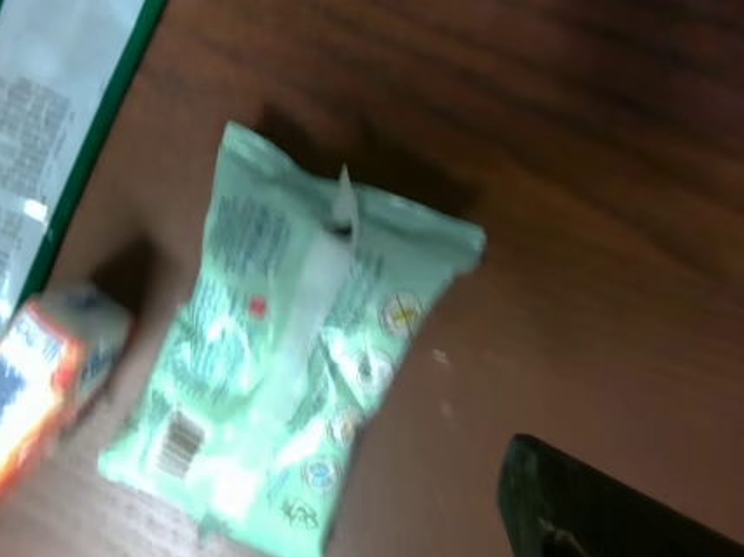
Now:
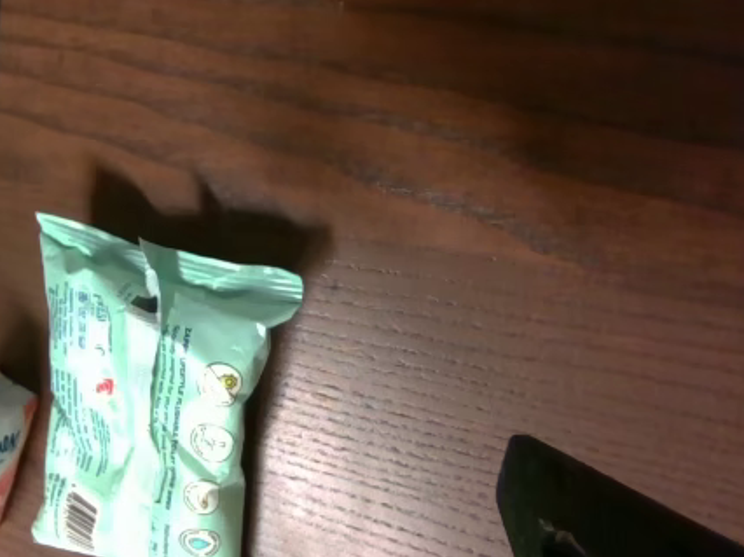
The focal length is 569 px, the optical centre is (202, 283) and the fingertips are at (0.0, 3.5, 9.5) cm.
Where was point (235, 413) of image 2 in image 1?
[402, 342]
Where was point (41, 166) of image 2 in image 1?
[205, 92]
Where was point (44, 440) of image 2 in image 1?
[147, 360]
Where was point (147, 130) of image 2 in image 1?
[331, 83]
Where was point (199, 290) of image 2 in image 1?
[383, 228]
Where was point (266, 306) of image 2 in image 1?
[450, 252]
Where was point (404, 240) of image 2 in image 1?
[552, 227]
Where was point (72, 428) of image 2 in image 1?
[197, 346]
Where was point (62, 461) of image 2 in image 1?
[171, 380]
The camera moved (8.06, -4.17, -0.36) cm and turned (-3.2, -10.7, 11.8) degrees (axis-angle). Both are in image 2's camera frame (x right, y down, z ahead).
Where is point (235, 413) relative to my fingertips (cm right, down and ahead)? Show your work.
Same point in image 1: (402, 342)
Lens distortion: small
Corrected for the turn = (402, 342) rotated by (3.2, 10.7, -11.8) degrees = (536, 257)
Shift in x = 536 − 235 = 301 px
Pixels from centre = 536 − 202 = 334 px
Depth = (focal length × move right − pixels from centre × move ahead) / shift = (569 × 8.06 − 334 × (-0.36)) / 301 = (4586.14 − (-120.24)) / 301 = 4706.38 / 301 = 15.6 cm
Right of the camera = (x − centre x) × depth / focal length = (235 − 202) × 15.6 / 569 = 0.9 cm
Down from the camera = (y − centre y) × depth / focal length = (413 − 283) × 15.6 / 569 = 3.6 cm
Offset = (right, down, depth) − fingertips = (0.9, 3.6, 15.6) − (0.0, 3.5, 9.5) = (0.9, 0.1, 6.1) cm
Is that point where the fingertips would close? no
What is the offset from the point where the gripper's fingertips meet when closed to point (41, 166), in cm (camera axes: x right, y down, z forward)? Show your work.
Same point in image 1: (205, 92)
Lens distortion: small
Corrected for the turn = (205, 92) rotated by (3.2, 10.7, -11.8) degrees = (269, 46)
Shift in x = 269 − 41 = 228 px
Pixels from centre = 269 − 202 = 67 px
Depth = (focal length × move right − pixels from centre × move ahead) / shift = (569 × 8.06 − 67 × (-0.36)) / 228 = (4586.14 − (-24.12)) / 228 = 4610.26 / 228 = 20.2 cm
Right of the camera = (x − centre x) × depth / focal length = (41 − 202) × 20.2 / 569 = -5.7 cm
Down from the camera = (y − centre y) × depth / focal length = (166 − 283) × 20.2 / 569 = -4.2 cm
Offset = (right, down, depth) − fingertips = (-5.7, -4.2, 20.2) − (0.0, 3.5, 9.5) = (-5.7, -7.7, 10.7) cm
Is that point where the fingertips would close? no
